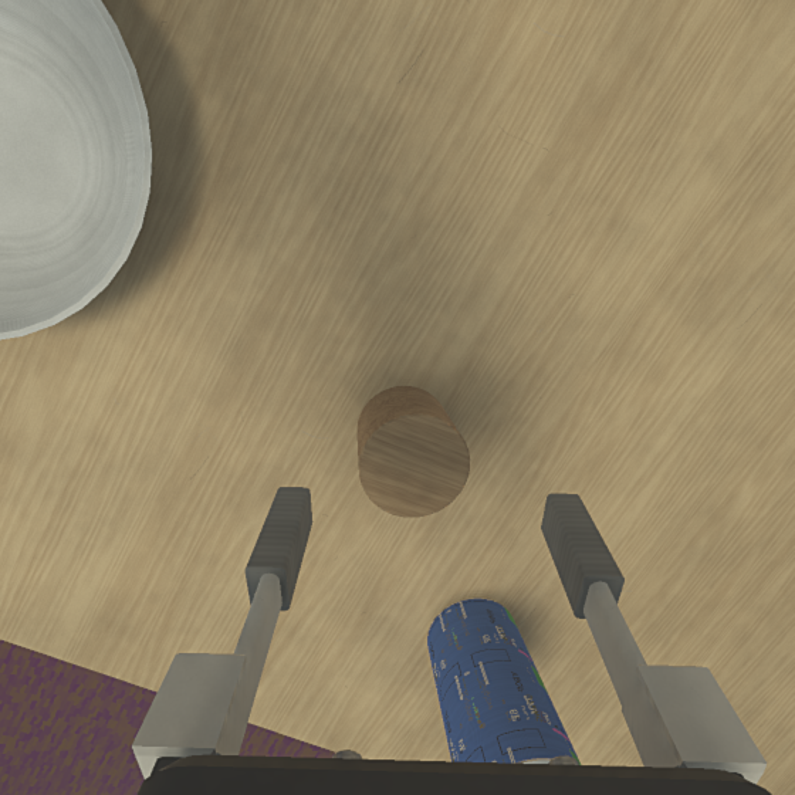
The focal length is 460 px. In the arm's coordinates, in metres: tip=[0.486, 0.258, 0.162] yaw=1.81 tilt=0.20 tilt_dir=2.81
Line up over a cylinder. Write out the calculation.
Cylinder: pixel (410, 453)
Where the gripper would land: (401, 428)
Error right in the picture ≈ 0.005 m
Error up in the picture ≈ -0.014 m
Picture right, in the arm's axes = (cos(yaw), sin(yaw)) = (cos(1.81), sin(1.81)) = (-0.237, 0.972)
Picture up, in the arm's axes = (-sin(yaw), cos(yaw)) = (-0.972, -0.237)
Move = error right × picture right + error up × picture up = 0.005 × (-0.237, 0.972) + (-0.014) × (-0.972, -0.237) = (0.012, 0.008) m
New position = tip + move = (0.486, 0.258) + (0.012, 0.008) = (0.498, 0.266) m
Length of the move = √(0.012² + 0.008²) = 0.014 m
Lined up before the move (within 0.02 m)? 0.014 < 0.02, so yes
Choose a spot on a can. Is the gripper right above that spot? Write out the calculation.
Can: pixel (491, 689)
Where the gripper would land: (401, 428)
Error right in the picture ≈ 0.053 m
Error up in the picture ≈ -0.150 m
Picture right, in the arm's axes = (cos(yaw), sin(yaw)) = (cos(1.81), sin(1.81)) = (-0.237, 0.972)
Picture up, in the arm's axes = (-sin(yaw), cos(yaw)) = (-0.972, -0.237)
Move = error right × picture right + error up × picture up = 0.053 × (-0.237, 0.972) + (-0.150) × (-0.972, -0.237) = (0.133, 0.087) m
New position = tip + move = (0.486, 0.258) + (0.133, 0.087) = (0.619, 0.345) m
Length of the move = √(0.133² + 0.087²) = 0.159 m
Lined up (within 0.02 m)? 0.159 ≥ 0.02, so no
